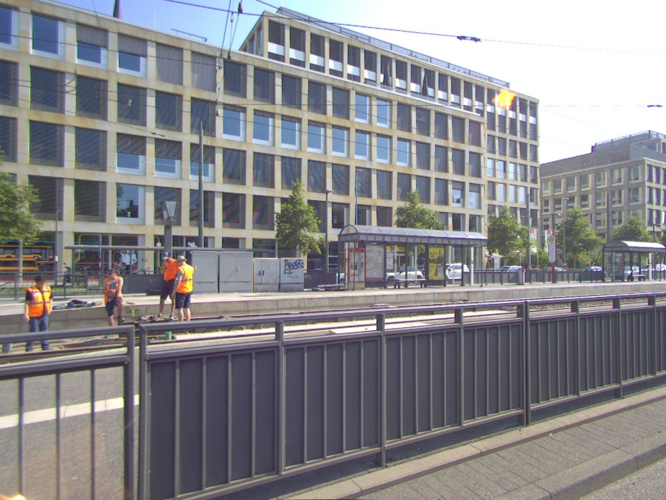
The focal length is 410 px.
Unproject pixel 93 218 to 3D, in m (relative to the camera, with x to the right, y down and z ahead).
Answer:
(-17.73, -2.26, 30.28)

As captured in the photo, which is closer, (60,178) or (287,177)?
(60,178)

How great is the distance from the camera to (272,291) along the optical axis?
15147 mm

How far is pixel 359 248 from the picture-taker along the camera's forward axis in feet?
65.4

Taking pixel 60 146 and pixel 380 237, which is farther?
pixel 60 146

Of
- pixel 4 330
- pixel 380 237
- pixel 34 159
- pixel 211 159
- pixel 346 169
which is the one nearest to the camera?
pixel 4 330

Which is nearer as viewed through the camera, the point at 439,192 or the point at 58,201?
the point at 58,201

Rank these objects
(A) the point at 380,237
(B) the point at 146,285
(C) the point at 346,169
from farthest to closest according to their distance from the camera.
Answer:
(C) the point at 346,169, (A) the point at 380,237, (B) the point at 146,285

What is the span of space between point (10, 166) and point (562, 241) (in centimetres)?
5512

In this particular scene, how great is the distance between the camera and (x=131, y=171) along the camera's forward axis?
1244 inches

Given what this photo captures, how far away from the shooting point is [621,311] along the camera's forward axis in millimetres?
9867

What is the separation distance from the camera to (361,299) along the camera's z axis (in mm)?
15415

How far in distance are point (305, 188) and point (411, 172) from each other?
13434 millimetres

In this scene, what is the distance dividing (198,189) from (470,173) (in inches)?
1346

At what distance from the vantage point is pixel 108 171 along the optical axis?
30814mm

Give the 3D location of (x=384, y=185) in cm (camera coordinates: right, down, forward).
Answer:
(550, -667, 4401)

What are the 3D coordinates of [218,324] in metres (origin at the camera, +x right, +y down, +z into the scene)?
(-2.88, 1.81, 10.30)

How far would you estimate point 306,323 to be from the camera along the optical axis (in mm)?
10898

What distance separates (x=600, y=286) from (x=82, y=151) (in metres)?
35.8

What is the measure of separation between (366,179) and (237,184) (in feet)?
45.9

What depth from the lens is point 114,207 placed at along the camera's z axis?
31492 mm

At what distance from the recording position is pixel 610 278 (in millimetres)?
28689

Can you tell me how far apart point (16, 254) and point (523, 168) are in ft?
239
